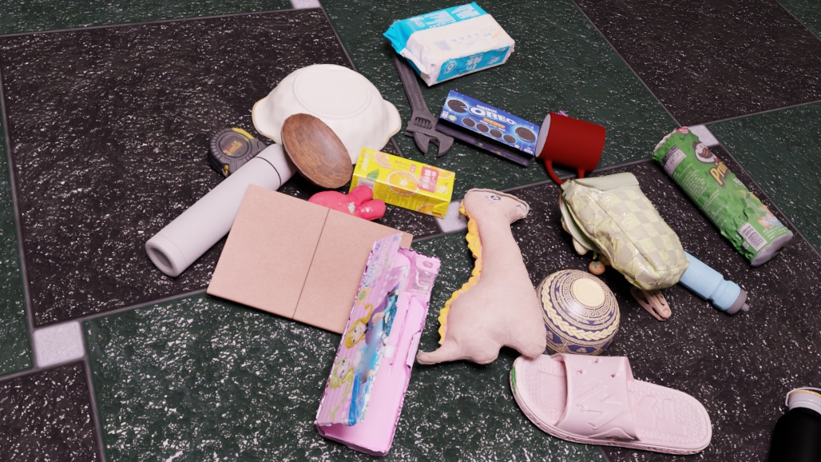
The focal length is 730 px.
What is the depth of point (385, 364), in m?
0.741
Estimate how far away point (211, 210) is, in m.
0.880
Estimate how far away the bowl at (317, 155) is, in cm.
96.0
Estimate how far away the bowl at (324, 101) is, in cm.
105.4
